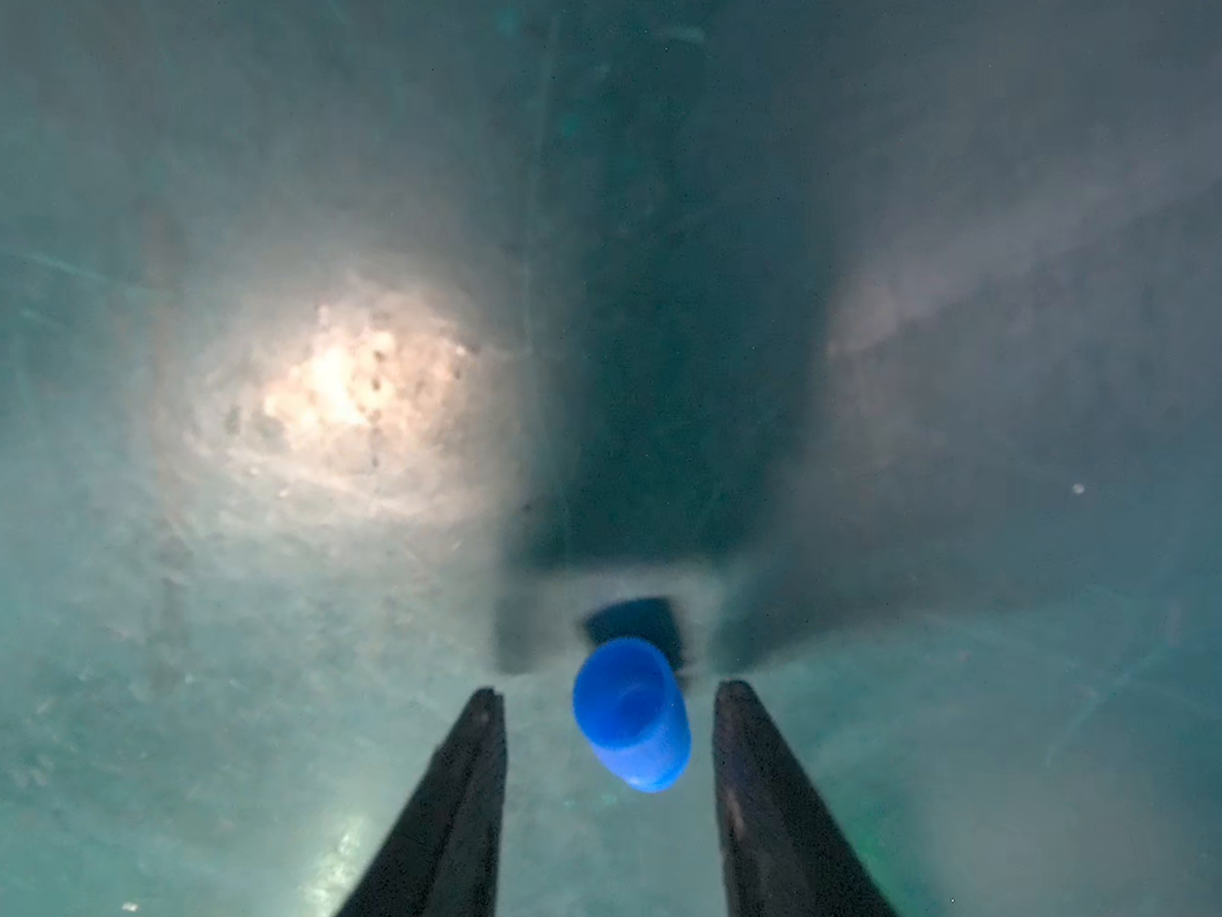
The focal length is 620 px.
Q: Sanity check: how long is the blue stopper at pixel (x=628, y=705) really? No need to be exact. Spell it out.
A: Two centimetres
Q: Does a 3 centimetres opening suffice to grasp the blue stopper at pixel (x=628, y=705) across its width?
A: Yes
